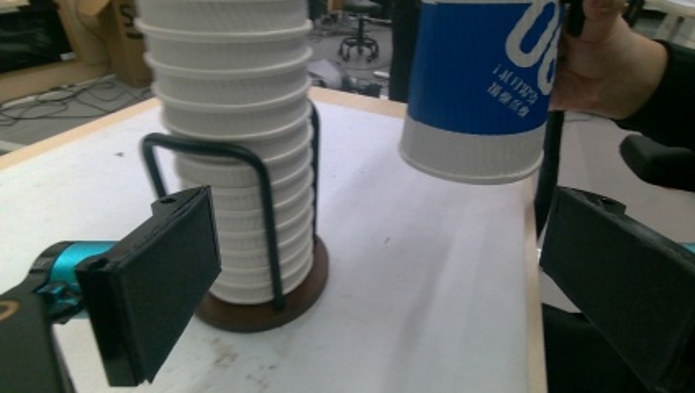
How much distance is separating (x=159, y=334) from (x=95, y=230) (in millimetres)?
290

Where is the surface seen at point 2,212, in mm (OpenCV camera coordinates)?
(-303, 14, 310)

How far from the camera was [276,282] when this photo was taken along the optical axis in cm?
21.6

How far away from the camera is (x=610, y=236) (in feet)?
0.250

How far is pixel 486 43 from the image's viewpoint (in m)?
0.146

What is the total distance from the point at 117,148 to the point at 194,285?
1.360ft

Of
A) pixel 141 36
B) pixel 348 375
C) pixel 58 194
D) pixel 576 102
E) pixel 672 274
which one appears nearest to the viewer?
pixel 672 274

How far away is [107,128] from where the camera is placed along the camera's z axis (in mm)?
451

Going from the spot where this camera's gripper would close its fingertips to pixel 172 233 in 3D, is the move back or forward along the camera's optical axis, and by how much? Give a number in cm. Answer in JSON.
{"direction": "back", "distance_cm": 4.1}

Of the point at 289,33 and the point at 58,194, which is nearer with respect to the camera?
the point at 289,33

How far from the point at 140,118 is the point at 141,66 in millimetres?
2219

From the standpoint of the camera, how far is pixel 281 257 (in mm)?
215

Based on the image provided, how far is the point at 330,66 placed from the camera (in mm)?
2104

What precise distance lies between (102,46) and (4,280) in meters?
2.729

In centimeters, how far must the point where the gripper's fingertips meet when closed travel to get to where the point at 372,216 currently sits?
22.2

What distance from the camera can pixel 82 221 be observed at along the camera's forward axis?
306 mm

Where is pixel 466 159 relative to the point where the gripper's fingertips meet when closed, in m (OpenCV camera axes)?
(0.047, -0.025, 0.055)

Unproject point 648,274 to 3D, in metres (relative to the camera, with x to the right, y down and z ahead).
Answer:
(0.058, 0.015, 0.068)

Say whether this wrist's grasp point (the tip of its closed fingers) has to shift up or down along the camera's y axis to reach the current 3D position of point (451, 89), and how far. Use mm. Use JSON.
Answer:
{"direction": "up", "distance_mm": 56}

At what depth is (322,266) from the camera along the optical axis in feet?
0.869

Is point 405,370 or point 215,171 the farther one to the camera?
point 405,370

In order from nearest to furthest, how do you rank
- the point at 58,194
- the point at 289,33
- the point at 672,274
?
the point at 672,274 < the point at 289,33 < the point at 58,194

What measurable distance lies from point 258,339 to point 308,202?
93 mm

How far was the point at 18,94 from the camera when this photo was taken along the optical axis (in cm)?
207.0

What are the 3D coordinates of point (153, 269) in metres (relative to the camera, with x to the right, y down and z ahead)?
(-0.036, 0.014, 0.066)

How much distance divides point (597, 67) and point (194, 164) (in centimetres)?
25.7

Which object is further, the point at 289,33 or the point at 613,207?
the point at 289,33
